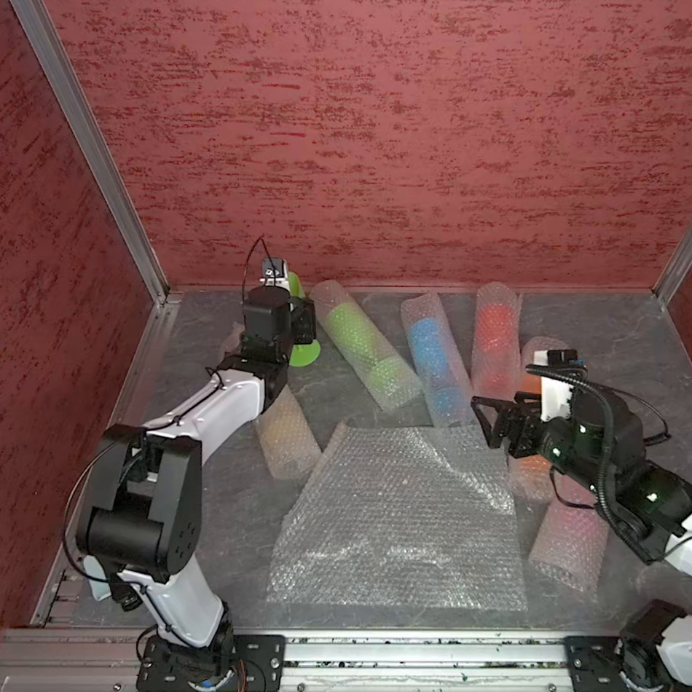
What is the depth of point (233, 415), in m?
0.617
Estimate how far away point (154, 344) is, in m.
1.163
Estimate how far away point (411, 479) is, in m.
0.936
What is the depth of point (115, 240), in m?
1.088
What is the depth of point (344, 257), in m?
1.182
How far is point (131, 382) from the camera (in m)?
1.132
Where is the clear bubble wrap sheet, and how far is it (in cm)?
(380, 503), 90.6 cm
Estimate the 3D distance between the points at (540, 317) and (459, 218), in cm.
29.6
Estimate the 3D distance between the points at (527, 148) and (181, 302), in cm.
82.8
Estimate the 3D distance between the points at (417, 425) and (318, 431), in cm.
18.6
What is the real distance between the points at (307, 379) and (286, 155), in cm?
43.5
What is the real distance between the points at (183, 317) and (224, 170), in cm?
36.0
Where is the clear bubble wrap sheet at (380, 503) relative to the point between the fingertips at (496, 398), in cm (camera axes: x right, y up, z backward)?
-17.1, -19.5, -13.7
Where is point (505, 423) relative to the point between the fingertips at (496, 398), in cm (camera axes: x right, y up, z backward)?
-0.8, -2.1, 9.6
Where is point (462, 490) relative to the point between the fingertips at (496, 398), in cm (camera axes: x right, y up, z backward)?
-2.7, -17.9, -15.8
